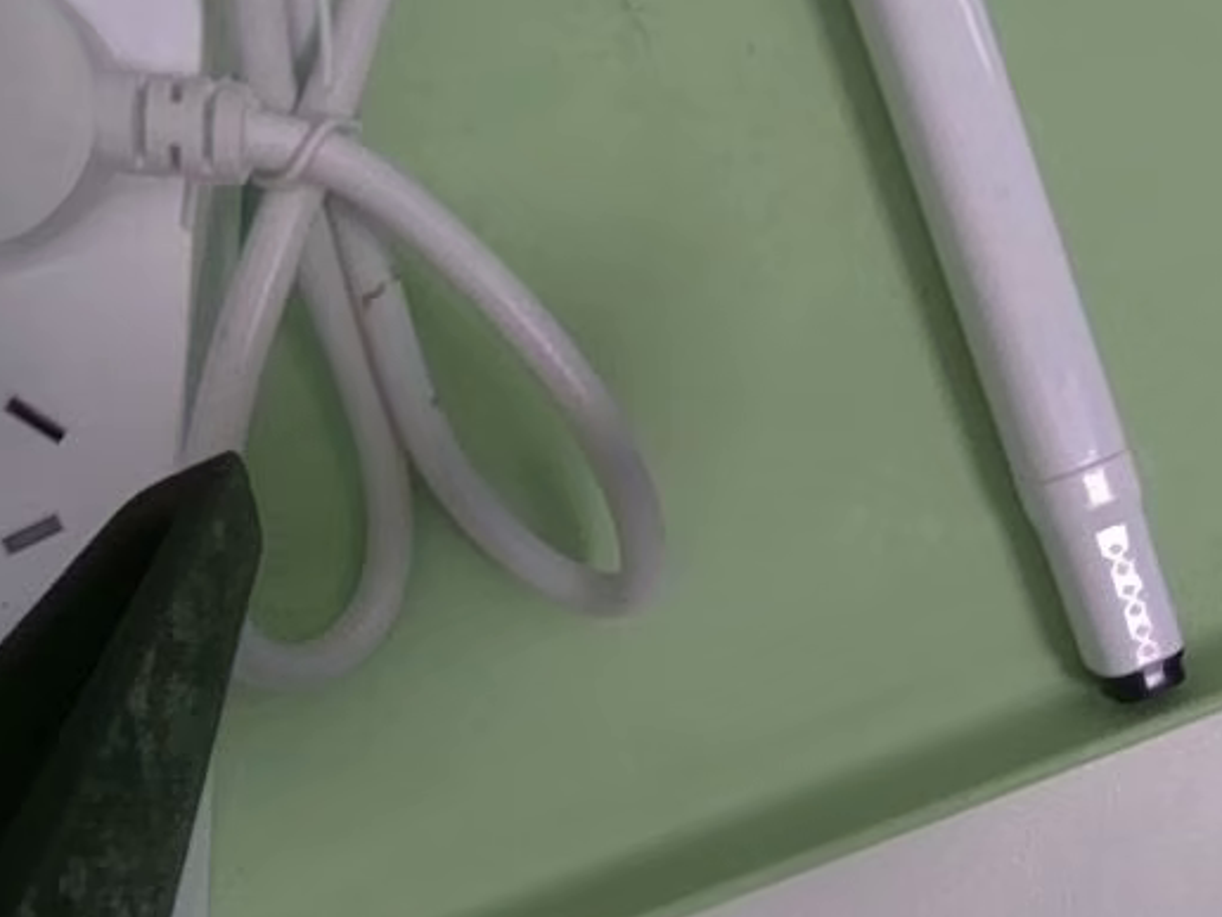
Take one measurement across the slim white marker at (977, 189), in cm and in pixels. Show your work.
True span: about 1.7 cm
Edges: (922, 207), (1039, 169)
Apparent span = sqrt((1039 - 922)^2 + (207 - 169)^2) = 123 px
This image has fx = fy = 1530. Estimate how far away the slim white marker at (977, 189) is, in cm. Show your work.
Depth = focal length * true span / apparent span = 1530 * 1.7 / 123 = 21.1 cm
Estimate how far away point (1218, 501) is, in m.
0.235
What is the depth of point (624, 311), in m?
0.218
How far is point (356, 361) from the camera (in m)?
0.208
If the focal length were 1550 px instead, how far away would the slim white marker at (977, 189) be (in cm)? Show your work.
Depth = focal length * true span / apparent span = 1550 * 1.7 / 123 = 21.4 cm
